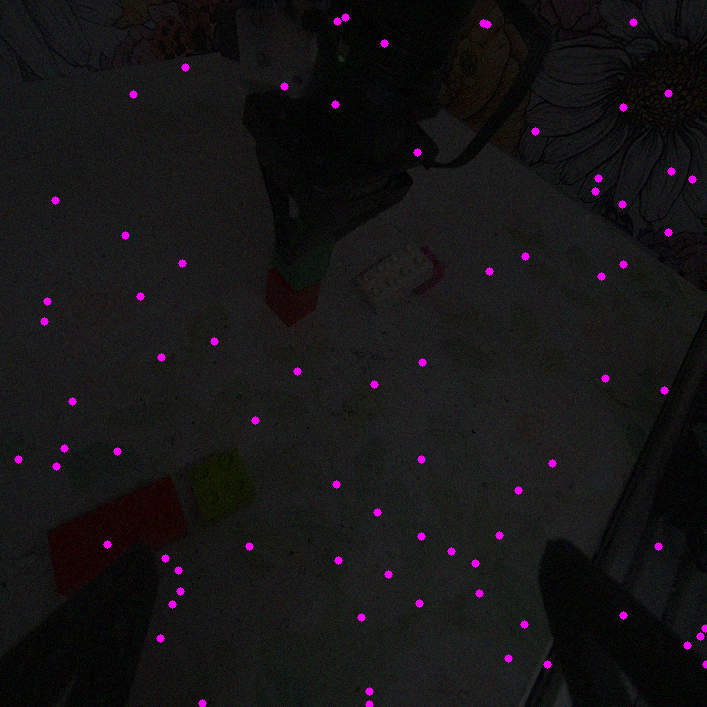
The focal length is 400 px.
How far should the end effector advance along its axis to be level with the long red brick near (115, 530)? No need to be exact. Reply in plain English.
Roughly 3 inches ahead of the tips.
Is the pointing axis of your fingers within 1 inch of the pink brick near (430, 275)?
No
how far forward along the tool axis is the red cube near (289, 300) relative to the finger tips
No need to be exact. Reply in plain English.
About 9 inches.
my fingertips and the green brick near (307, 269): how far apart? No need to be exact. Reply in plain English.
About 9 inches straight-line.
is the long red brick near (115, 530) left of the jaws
Yes
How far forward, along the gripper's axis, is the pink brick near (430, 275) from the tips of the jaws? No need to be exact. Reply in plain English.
That'd be 11 inches.
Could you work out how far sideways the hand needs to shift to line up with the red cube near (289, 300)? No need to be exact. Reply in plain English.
Around 2 inches left.
